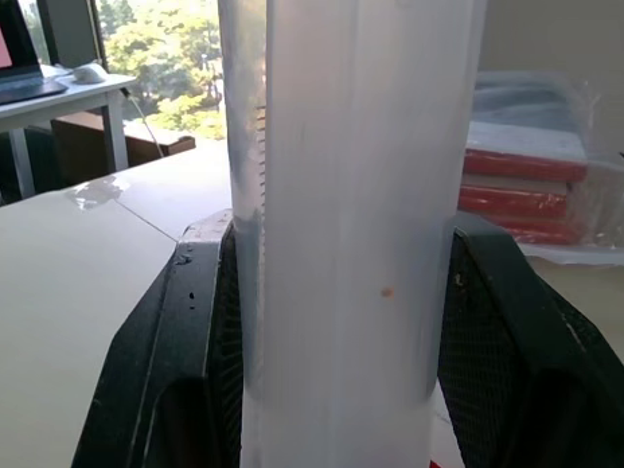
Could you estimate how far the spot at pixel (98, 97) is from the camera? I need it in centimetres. 107.2 cm
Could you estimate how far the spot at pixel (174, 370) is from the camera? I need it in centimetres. 6.1 cm
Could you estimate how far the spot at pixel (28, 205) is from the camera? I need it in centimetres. 53.9 cm
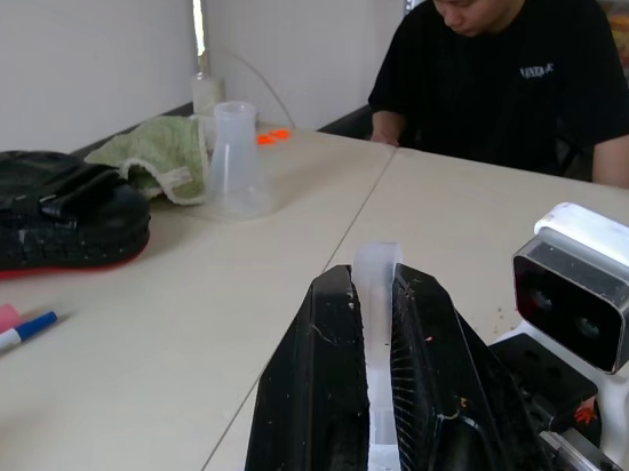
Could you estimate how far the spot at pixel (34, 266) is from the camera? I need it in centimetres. 42.5 cm
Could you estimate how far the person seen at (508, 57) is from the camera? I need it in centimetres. 90.2 cm
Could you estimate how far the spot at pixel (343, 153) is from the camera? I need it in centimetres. 76.9 cm
